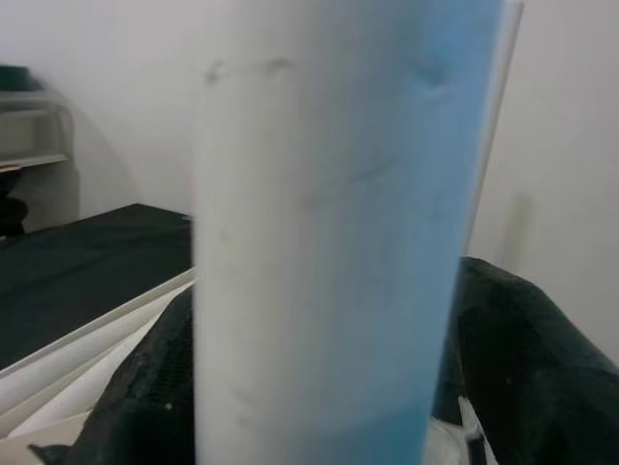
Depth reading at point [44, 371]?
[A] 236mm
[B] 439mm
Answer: [B] 439mm
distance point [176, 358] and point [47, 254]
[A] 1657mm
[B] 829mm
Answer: [B] 829mm
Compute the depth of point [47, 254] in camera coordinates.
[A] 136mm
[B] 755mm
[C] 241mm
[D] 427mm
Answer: [B] 755mm
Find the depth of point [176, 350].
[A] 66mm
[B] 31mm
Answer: [A] 66mm
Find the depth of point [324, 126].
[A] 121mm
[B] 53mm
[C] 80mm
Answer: [B] 53mm
